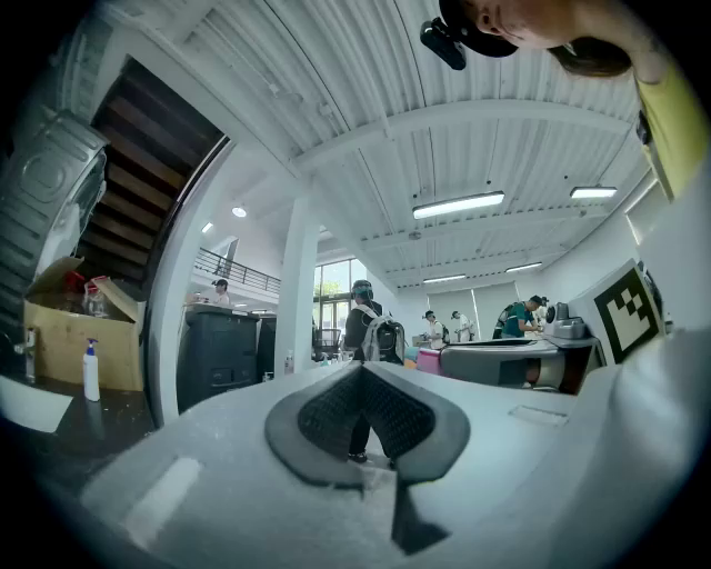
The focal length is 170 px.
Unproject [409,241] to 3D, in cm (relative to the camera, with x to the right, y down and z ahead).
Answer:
(88.8, -70.4, 281.2)

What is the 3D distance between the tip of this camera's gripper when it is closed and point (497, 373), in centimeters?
9.9

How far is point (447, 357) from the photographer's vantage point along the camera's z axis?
0.438 feet

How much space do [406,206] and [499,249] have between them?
9.805 ft

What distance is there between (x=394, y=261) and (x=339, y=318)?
3.306 m

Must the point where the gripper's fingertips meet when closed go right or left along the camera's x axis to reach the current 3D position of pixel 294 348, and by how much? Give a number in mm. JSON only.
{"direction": "left", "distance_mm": 496}

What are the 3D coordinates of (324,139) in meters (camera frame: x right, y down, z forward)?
(-0.322, -1.376, 1.315)

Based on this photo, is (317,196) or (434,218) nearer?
(317,196)

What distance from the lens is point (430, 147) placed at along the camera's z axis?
1366 millimetres

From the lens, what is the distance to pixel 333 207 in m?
2.191

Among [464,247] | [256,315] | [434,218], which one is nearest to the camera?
[256,315]

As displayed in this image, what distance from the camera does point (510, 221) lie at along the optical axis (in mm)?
2136

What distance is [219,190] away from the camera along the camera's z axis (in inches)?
167.74

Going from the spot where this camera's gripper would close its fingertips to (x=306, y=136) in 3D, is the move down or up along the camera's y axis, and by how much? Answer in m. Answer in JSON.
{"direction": "up", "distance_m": 1.450}

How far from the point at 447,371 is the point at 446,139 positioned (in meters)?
2.039

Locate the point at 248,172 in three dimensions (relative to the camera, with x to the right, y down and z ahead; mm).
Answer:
(-3267, -3250, 3937)

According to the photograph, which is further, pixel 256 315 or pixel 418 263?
pixel 418 263

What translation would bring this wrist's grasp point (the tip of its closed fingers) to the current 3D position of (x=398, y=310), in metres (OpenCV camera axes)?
(1.461, 1.001, 5.919)

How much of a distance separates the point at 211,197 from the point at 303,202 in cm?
557.8

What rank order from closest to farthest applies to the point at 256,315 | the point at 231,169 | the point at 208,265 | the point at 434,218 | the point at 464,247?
1. the point at 256,315
2. the point at 434,218
3. the point at 464,247
4. the point at 231,169
5. the point at 208,265

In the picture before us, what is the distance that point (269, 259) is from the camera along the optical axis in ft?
22.901

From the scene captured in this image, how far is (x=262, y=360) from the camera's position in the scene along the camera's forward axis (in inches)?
55.01

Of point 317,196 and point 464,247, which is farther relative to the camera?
point 464,247

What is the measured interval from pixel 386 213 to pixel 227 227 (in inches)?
232.68

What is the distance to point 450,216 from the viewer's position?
94.95 inches

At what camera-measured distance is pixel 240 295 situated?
204.19 inches

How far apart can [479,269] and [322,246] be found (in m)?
5.504
